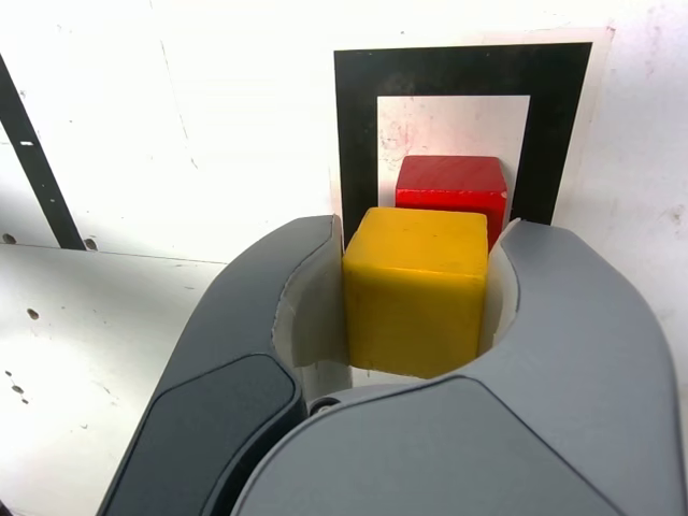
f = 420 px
The yellow cube at pixel (417, 288) is how far from the camera?
[a] 54.9 centimetres
[b] 11.3 centimetres
[c] 19.1 centimetres
[d] 32.4 centimetres

b

please estimate depth for the red cube at pixel (452, 184)
[a] 16.0 centimetres
[b] 7.5 centimetres

a

Does the gap between the lens and the surface at (120, 161) exceed 36 centimetres?
[a] No
[b] Yes

a

depth from camera for the surface at (682, 199)
[a] 37.8 centimetres
[b] 82.9 centimetres
[c] 17.2 centimetres

c

For this image, determine the depth of the surface at (421, 101).
[a] 26.2 centimetres
[b] 17.5 centimetres
[c] 11.7 centimetres
[d] 7.8 centimetres

b

How far would I have to move to get from the yellow cube at pixel (417, 288) to the red cube at pixel (452, 184) in a straight line?
[a] 12.5 centimetres
[b] 6.3 centimetres
[c] 3.2 centimetres

b

Check whether the distance from the camera to the surface at (49, 303) exceeds 20 centimetres.
[a] Yes
[b] No

a

